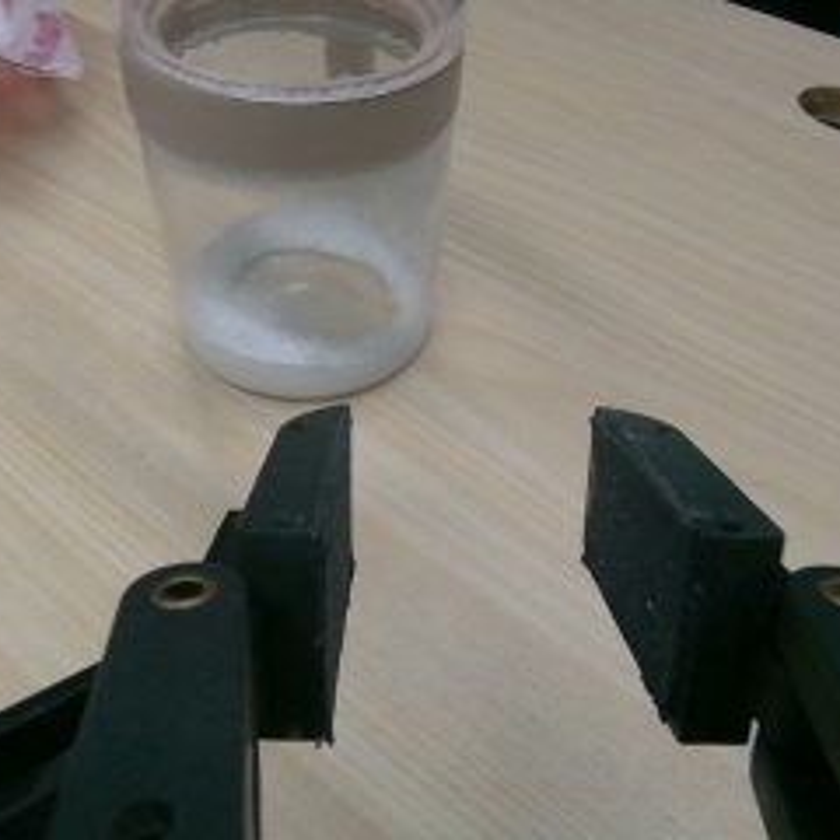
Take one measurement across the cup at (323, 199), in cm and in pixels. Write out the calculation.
Actual size ~ 7.2 cm
Endpoints: (155, 199), (439, 199)
Size in pixels = 439 - 155 = 284 px
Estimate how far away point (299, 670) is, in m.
0.074
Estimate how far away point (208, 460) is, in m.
0.207
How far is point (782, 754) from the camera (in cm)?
7.0
